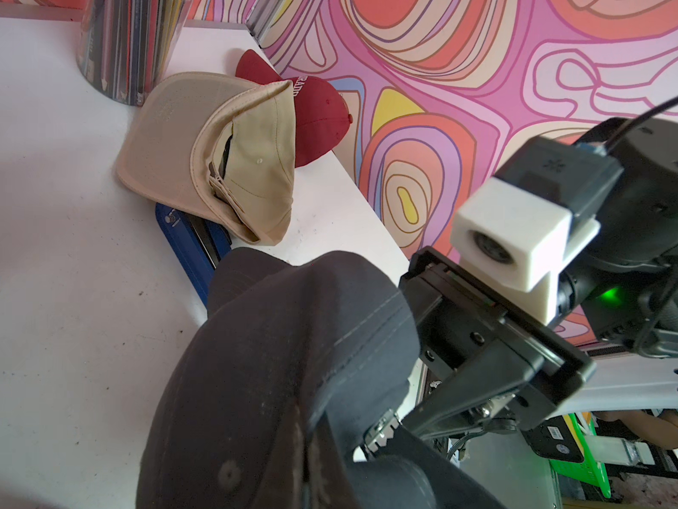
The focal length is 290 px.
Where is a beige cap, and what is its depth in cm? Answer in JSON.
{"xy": [206, 154], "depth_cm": 33.4}
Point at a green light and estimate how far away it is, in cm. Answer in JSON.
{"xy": [609, 297], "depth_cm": 20.1}
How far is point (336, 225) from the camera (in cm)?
54.3
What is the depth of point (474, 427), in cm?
15.9
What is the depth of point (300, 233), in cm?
46.6
